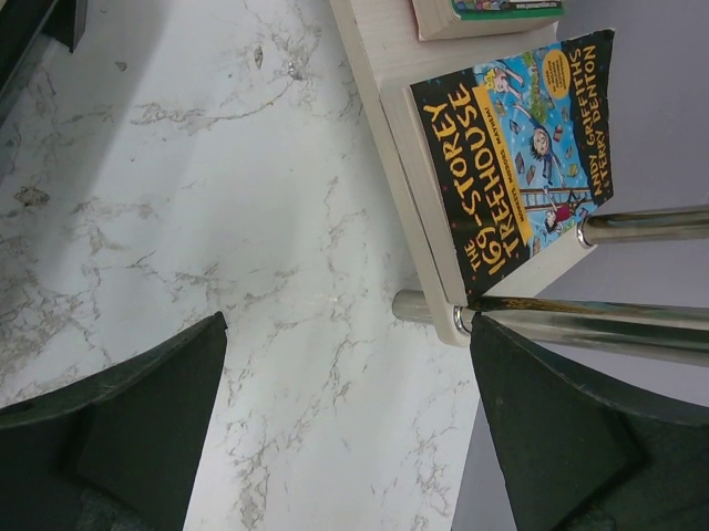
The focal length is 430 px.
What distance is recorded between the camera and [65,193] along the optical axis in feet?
0.703

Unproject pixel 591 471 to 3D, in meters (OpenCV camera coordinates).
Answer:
(0.041, 0.036, 0.074)

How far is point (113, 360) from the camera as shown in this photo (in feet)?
0.742

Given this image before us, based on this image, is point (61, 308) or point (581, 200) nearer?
point (61, 308)

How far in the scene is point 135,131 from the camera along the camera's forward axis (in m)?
0.232

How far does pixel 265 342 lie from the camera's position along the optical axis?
27.4 cm

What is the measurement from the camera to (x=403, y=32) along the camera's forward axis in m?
0.252

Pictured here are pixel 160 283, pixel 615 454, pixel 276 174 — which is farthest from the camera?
pixel 276 174

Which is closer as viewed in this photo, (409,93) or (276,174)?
(409,93)

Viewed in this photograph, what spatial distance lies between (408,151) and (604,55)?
19.3 cm

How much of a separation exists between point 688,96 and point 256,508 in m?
0.488

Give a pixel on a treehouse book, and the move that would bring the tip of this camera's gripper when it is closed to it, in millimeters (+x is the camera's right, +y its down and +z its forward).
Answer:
[521,133], offset (109, -106, 125)

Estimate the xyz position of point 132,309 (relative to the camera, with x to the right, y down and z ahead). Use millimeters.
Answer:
(-118, 23, 231)

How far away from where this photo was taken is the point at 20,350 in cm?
20.4

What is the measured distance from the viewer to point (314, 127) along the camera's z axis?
0.294 metres

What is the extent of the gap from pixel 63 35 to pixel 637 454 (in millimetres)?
267

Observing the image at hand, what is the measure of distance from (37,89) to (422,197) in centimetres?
20.3

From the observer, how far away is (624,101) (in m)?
0.432
